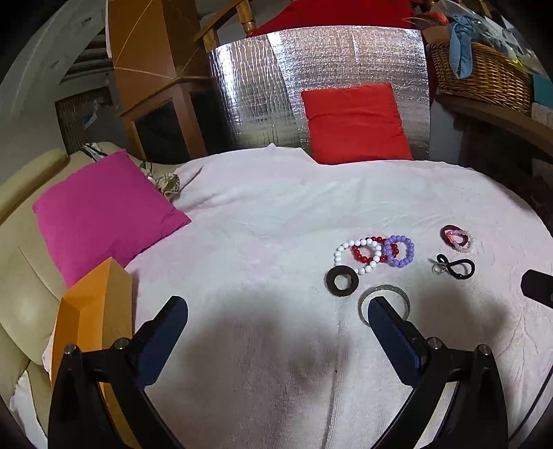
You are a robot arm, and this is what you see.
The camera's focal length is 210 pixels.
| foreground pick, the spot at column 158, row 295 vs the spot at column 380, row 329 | The spot at column 380, row 329. |
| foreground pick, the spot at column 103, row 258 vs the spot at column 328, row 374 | The spot at column 328, row 374. |
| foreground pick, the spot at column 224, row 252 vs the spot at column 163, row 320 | The spot at column 163, row 320. |
